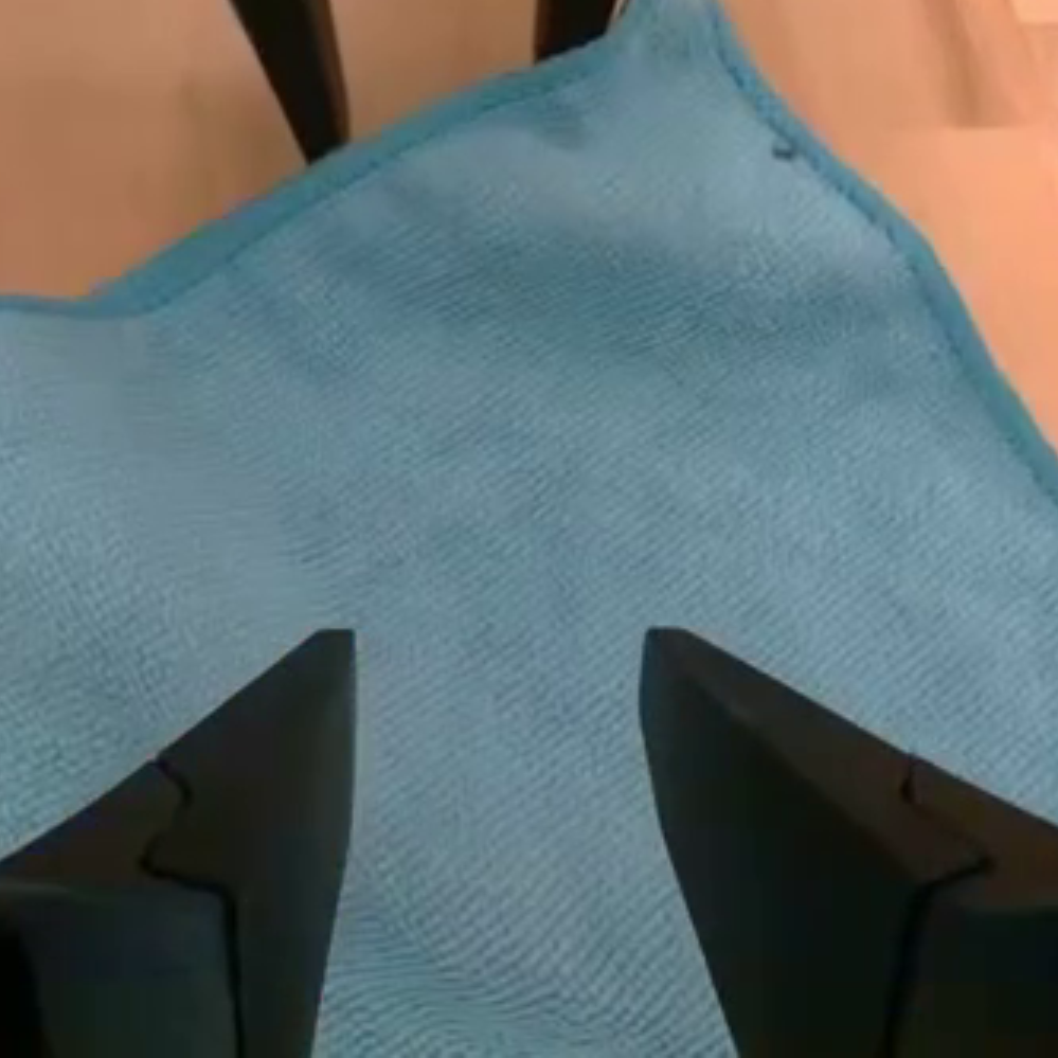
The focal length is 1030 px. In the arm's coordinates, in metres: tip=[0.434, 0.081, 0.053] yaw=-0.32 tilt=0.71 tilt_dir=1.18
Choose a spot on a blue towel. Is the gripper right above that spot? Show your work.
Blue towel: at (557, 392)
Going straight down, the gripper lands at: (460, 737)
Offset right in the picture: about 0.018 m
Offset up in the picture: about 0.062 m
Picture right, in the arm's axes = (cos(yaw), sin(yaw)) = (cos(-0.32), sin(-0.32)) = (0.949, -0.315)
Picture up, in the arm's axes = (-sin(yaw), cos(yaw)) = (0.315, 0.949)
Move = offset right * picture right + offset up * picture up = 0.018 * (0.949, -0.315) + 0.062 * (0.315, 0.949) = (0.037, 0.053) m
New position = tip + move = (0.434, 0.081) + (0.037, 0.053) = (0.471, 0.134) m
Distance to move = sqrt(0.037^2 + 0.053^2) = 0.065 m
Lined up (within 0.02 m)? 0.065 >= 0.02, so no
